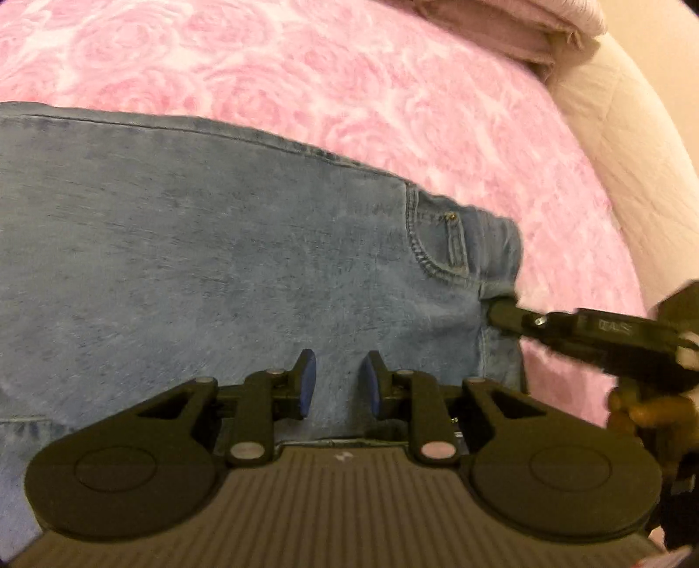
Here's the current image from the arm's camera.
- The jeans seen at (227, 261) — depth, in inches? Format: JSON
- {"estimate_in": 6.9}
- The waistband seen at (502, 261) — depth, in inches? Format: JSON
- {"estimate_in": 9.6}
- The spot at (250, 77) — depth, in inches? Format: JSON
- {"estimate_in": 8.7}
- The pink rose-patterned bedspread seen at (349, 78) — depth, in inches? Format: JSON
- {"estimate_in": 10.5}
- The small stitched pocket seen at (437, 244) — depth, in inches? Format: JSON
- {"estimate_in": 9.3}
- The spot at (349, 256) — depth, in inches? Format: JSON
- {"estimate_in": 8.2}
